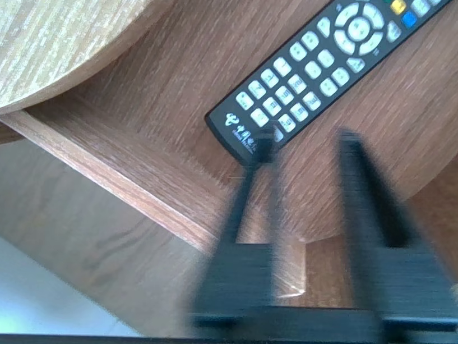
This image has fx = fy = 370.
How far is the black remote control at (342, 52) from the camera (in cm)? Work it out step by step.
Physical size ≈ 5.0 cm
Edges: (313, 17), (363, 76)
Apparent size = sqrt((363 - 313)^2 + (76 - 17)^2) = 77 px
Distance from the camera = focal length * physical size / apparent size = 370 * 5.0 / 77 = 24.0 cm
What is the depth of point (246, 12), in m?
0.253
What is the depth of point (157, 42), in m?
0.261
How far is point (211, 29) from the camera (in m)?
0.257
